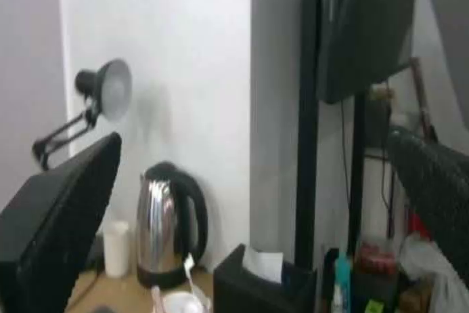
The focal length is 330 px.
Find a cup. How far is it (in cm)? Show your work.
Position in the image: (116, 230)
Opposite edges: (103, 249), (129, 249)
Size in pixels = 129 - 103 = 26 px
Actual size: about 6.8 cm
Distance = focal length * actual size / size in pixels = 330 * 6.8 / 26 = 86.3 cm
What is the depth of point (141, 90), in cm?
102.8
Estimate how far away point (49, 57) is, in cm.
124.0
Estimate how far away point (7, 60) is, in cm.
114.9
